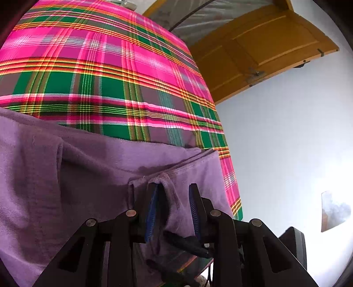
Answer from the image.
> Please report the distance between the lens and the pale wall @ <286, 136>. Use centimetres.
Looks like 85.5 centimetres.
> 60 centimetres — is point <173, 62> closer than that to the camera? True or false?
True
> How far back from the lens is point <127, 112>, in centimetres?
16.4 centimetres, roughly.
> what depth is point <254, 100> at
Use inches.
Roughly 41.1 inches.
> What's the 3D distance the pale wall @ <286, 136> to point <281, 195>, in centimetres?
50.4 centimetres or so.
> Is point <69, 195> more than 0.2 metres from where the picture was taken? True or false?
False
